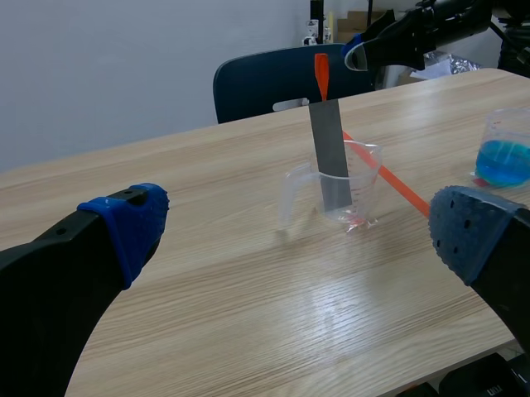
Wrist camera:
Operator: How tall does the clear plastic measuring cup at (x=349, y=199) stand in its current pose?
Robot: 0.087 metres
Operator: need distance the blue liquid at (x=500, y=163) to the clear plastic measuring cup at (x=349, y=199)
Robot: 0.252 metres
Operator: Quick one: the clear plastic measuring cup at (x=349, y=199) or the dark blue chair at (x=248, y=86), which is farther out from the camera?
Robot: the dark blue chair
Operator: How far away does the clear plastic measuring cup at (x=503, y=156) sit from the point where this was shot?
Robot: 0.465 metres
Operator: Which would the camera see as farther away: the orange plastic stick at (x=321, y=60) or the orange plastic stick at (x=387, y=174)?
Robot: the orange plastic stick at (x=387, y=174)
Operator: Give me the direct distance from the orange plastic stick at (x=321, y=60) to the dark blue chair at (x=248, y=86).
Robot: 0.474 metres
